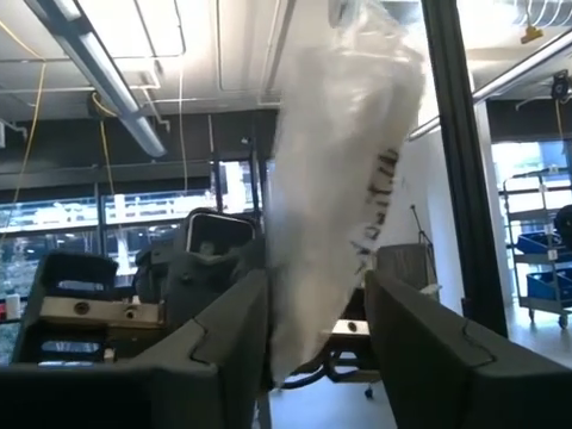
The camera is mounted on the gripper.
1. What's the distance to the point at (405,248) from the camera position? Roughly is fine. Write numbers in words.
three hundred seventy-seven centimetres
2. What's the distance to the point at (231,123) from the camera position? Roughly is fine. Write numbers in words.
four hundred fifty-two centimetres
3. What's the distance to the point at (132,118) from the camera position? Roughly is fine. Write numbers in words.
three hundred fifteen centimetres
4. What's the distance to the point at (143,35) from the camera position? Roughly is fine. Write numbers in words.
three hundred thirteen centimetres
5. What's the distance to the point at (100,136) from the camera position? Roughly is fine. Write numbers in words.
four hundred thirty-five centimetres
